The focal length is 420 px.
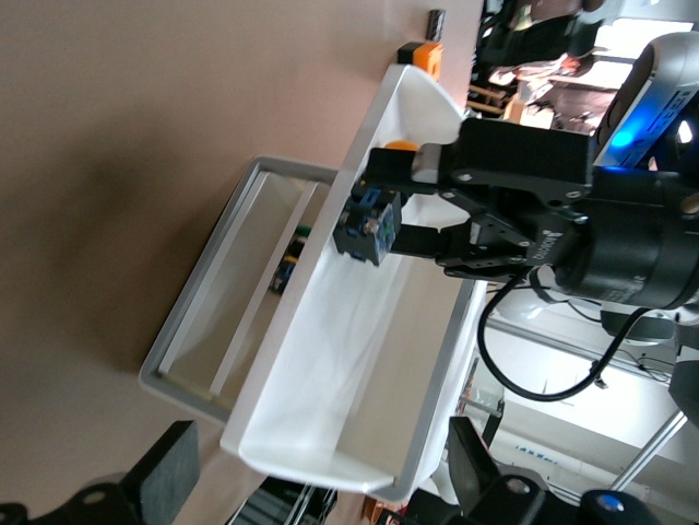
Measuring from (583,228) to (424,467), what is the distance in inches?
9.11

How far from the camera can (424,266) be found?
42.0cm

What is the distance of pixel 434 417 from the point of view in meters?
0.348

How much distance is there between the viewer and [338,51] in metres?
0.612

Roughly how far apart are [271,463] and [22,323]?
0.754 feet

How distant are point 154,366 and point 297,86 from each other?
1.237ft

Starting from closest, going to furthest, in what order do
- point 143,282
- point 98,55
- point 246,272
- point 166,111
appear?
point 98,55 < point 166,111 < point 143,282 < point 246,272

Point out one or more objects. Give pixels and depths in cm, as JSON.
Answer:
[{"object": "drawer", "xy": [328, 438], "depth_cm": 34.9}, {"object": "button", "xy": [365, 225], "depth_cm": 24.1}]

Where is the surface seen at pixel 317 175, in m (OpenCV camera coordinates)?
(-0.040, -0.102, 0.471)

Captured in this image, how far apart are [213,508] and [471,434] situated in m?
0.666

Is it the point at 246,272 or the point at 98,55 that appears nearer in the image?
the point at 98,55

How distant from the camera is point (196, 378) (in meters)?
0.431

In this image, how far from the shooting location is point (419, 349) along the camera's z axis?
0.389 metres

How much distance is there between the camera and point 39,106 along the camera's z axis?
0.283 metres

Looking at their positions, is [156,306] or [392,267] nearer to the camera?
[392,267]

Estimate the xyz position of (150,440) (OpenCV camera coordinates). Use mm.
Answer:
(-230, 196, 476)

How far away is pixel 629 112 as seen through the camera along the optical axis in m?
0.293

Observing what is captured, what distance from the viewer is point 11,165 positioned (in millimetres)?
277
